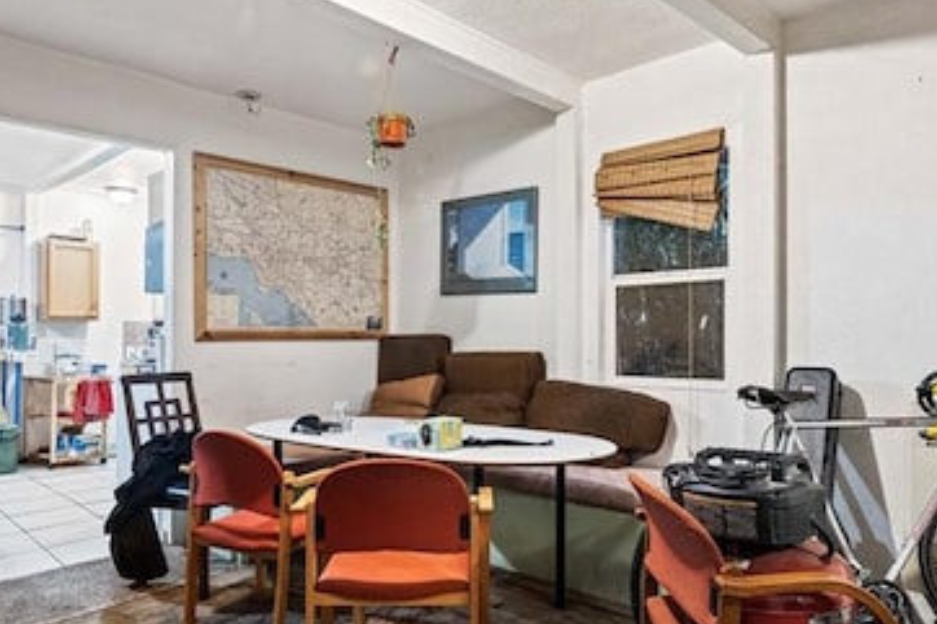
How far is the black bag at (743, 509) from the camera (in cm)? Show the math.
Endpoints: (664, 483), (825, 497)
Real span ≈ 39.1 cm
Apparent span = √((825 − 664)² + (497 − 483)²) = 162 px
Focal length ≈ 690 px
Distance from the camera = focal length × real span / apparent span = 690 × 39.1 / 162 = 166.5 cm
